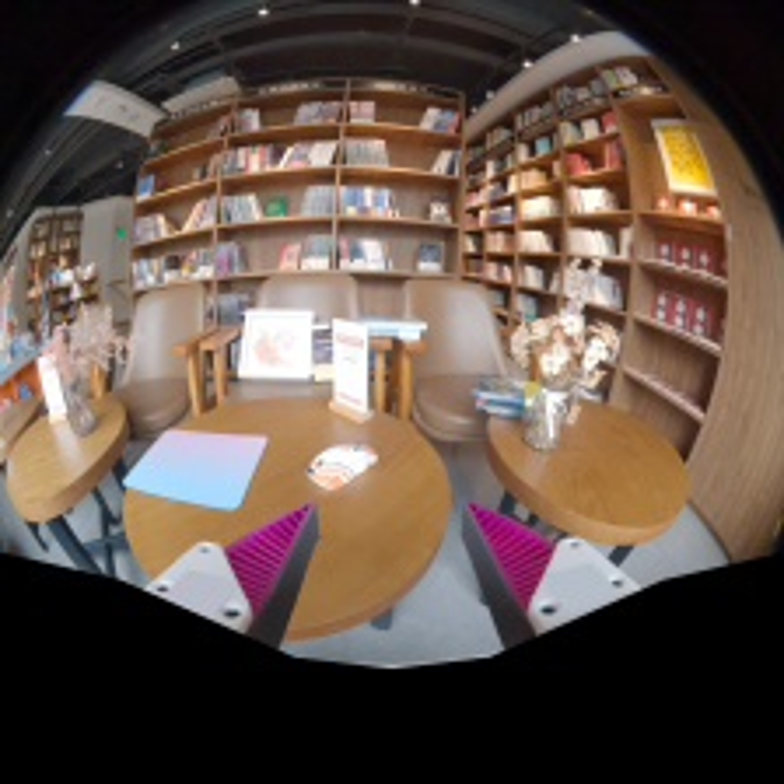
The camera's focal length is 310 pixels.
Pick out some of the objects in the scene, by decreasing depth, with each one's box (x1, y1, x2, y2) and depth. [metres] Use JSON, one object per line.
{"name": "red book", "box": [280, 242, 301, 270], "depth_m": 2.016}
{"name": "brown leather chair", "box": [402, 280, 508, 441], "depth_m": 1.303}
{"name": "brown leather chair", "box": [203, 273, 360, 406], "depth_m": 1.223}
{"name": "white framed picture", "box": [238, 308, 315, 378], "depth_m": 1.134}
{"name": "brown leather chair", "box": [112, 284, 214, 441], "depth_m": 1.053}
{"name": "white table sign", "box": [329, 318, 371, 420], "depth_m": 0.636}
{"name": "glass vase", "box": [522, 378, 574, 452], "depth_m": 0.576}
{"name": "round wooden side table", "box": [486, 399, 690, 564], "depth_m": 0.491}
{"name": "pink and blue mousepad", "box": [126, 430, 266, 511], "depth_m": 0.459}
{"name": "round wooden side table", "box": [122, 399, 452, 640], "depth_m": 0.385}

